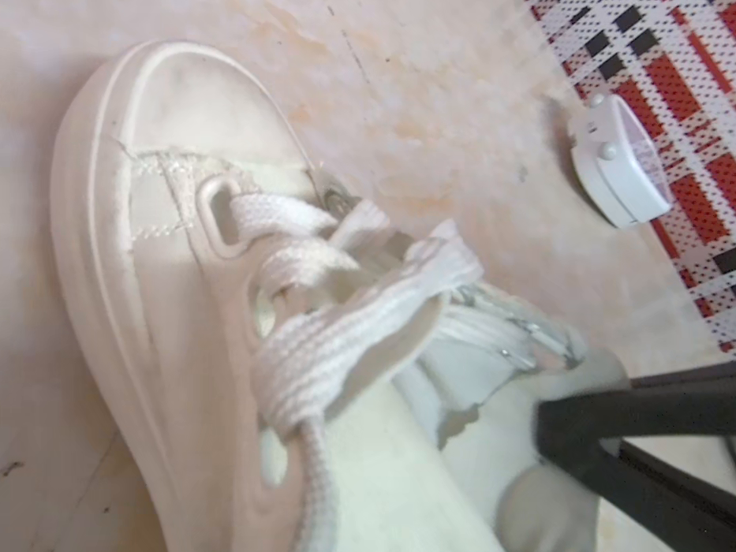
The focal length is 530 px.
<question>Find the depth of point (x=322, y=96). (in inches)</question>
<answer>about 12.6 inches</answer>
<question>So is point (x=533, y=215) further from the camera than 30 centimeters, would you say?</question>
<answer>yes</answer>
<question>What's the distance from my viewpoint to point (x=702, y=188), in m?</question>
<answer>about 0.624 meters</answer>
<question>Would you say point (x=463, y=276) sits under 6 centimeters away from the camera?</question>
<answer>no</answer>
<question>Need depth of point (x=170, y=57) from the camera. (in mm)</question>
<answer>about 176 millimeters</answer>
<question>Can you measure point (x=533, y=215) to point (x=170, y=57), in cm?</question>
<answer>about 32.0 centimeters</answer>
